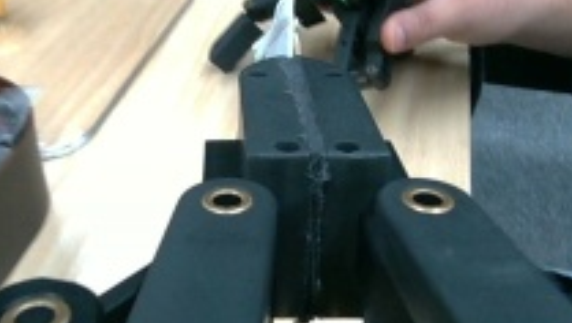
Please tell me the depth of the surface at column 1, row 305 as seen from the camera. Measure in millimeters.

62 mm

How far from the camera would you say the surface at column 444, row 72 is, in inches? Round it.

18 in

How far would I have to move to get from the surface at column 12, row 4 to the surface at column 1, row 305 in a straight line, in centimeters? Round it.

46 cm

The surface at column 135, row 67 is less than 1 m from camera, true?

Yes

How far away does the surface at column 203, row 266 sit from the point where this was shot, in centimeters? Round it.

7 cm

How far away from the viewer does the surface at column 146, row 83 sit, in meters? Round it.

0.40 m

